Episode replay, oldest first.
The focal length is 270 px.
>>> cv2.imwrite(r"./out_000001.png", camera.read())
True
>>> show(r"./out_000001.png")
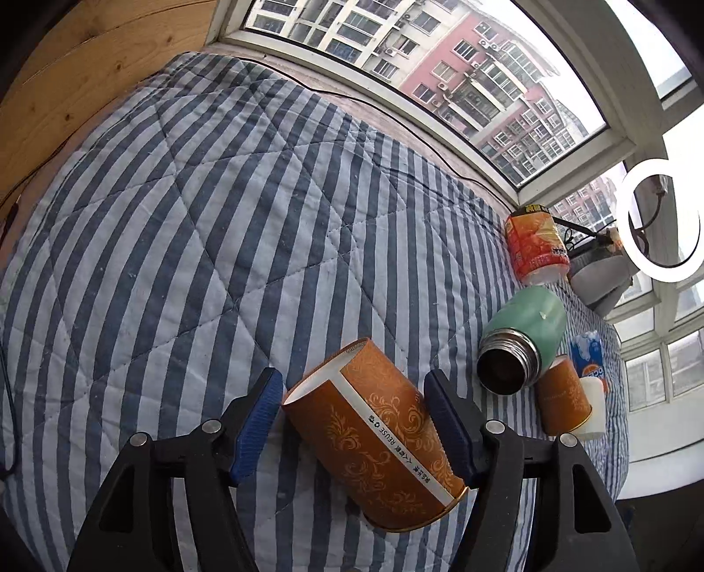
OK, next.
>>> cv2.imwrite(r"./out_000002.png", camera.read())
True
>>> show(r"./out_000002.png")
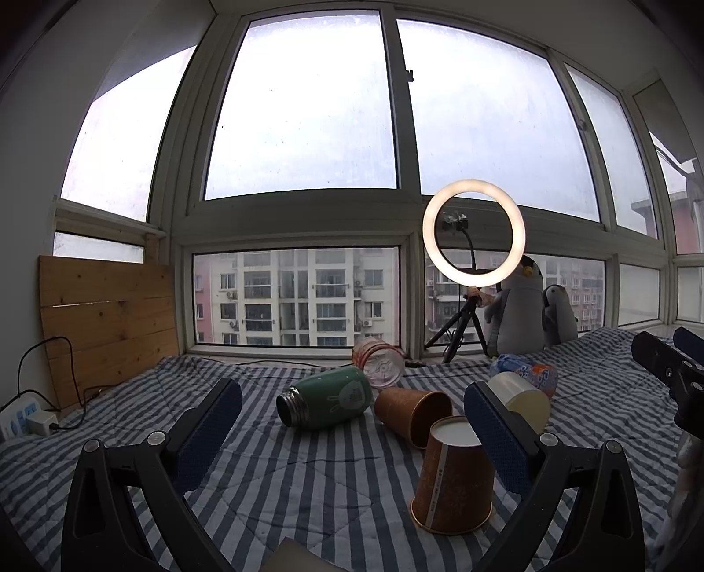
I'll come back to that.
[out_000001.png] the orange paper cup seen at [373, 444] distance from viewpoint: 9 centimetres
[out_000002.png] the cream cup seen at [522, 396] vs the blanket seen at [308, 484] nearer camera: the blanket
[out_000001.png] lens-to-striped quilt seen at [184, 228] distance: 13 centimetres
